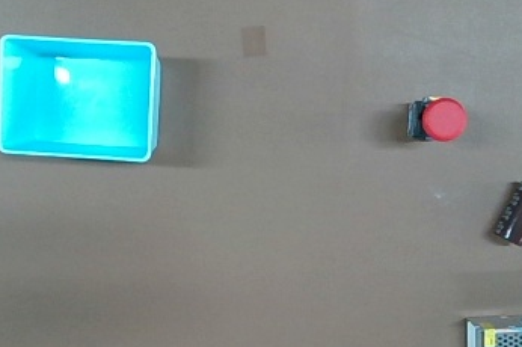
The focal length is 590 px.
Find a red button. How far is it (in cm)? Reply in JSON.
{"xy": [445, 115], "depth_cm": 51.5}
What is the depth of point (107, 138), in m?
0.605
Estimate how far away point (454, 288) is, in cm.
61.1
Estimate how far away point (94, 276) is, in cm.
62.2
